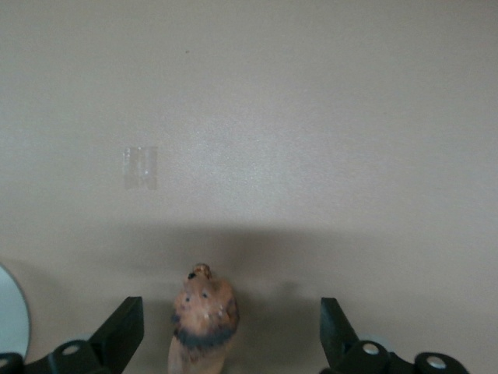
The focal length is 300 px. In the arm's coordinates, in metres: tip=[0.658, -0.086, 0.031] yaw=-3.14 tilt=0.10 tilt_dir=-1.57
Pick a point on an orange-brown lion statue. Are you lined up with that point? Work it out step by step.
Orange-brown lion statue: at (203, 319)
Spot straight below the gripper: (232, 304)
Gap right in the image ~ -0.011 m
Gap up in the image ~ 0.005 m, after correcting for the viewing angle (in raw pixels, the point is below the landing spot)
Image right, in the arm's axes = (cos(yaw), sin(yaw)) = (cos(-3.14), sin(-3.14)) = (-1.000, -0.002)
Image up, in the arm's axes = (-sin(yaw), cos(yaw)) = (0.002, -1.000)
Move = gap right * image right + gap up * image up = -0.011 * (-1.000, -0.002) + 0.005 * (0.002, -1.000) = (0.011, -0.005) m
Target = tip + move = (0.658, -0.086) + (0.011, -0.005) = (0.669, -0.091) m
Distance to move = sqrt(0.011**2 + (-0.005)**2) = 0.012 m
Lined up (within 0.02 m)? 0.012 < 0.02, so yes
